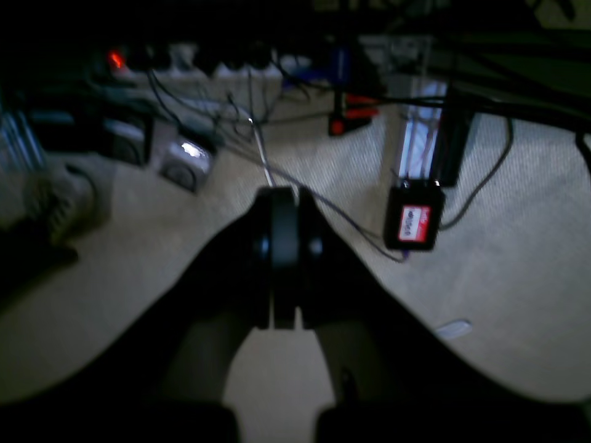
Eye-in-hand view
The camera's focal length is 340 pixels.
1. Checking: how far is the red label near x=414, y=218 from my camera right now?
Close to 61.4 centimeters.
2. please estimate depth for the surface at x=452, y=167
Estimated at 58.0 centimeters.
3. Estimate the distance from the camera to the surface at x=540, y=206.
72.1 centimeters from the camera.
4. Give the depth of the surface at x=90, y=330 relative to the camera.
Its depth is about 98.8 centimeters.
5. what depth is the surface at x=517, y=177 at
It's about 69.6 centimeters away.
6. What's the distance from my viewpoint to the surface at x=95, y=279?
The depth is 90.4 centimeters.
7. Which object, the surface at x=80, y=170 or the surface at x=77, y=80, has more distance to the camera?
Looks like the surface at x=80, y=170.
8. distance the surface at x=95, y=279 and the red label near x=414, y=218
Looks like 84.1 centimeters.
